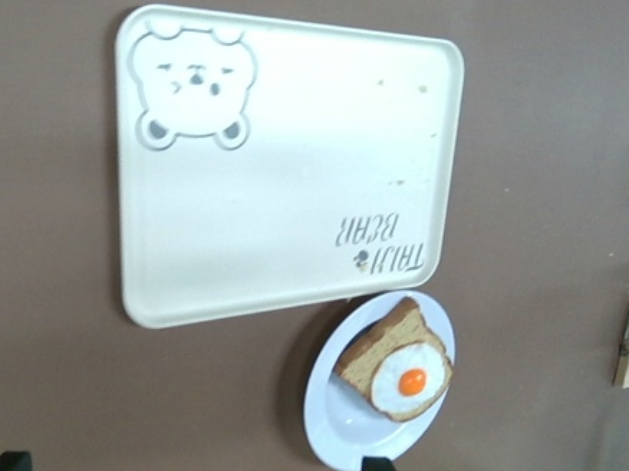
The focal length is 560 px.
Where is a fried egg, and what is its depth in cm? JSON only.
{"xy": [408, 378], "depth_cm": 62.3}
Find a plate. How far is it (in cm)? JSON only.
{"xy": [287, 147], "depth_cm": 52.3}
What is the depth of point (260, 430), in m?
0.60
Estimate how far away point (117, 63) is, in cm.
43.2
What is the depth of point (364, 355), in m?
0.60
